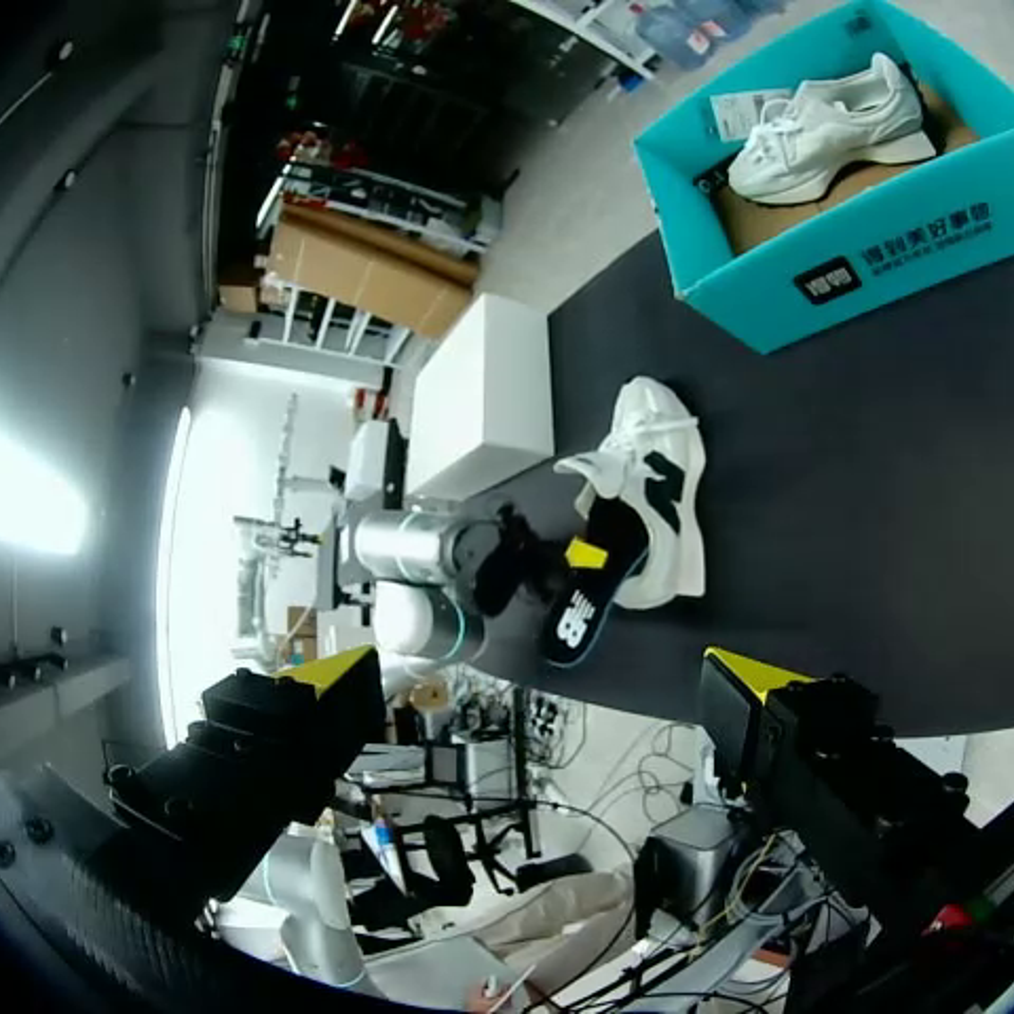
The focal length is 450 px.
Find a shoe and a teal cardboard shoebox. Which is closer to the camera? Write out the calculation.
Shoe: at (647, 465), depth ≈ 49.2 cm
Teal cardboard shoebox: at (778, 275), depth ≈ 31.1 cm
Comparison: 31.1 < 49.2
Closer to the camera: teal cardboard shoebox
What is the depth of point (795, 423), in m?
0.411
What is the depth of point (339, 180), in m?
2.513
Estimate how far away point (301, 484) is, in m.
3.717
